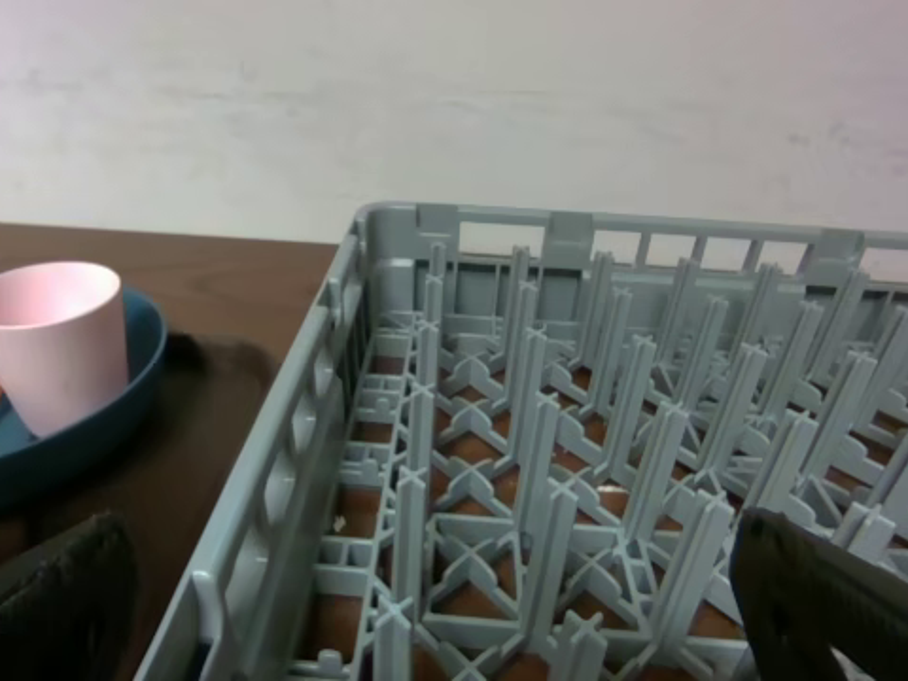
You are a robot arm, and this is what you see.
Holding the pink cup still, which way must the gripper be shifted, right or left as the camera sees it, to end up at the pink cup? left
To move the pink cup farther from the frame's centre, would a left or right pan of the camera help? right
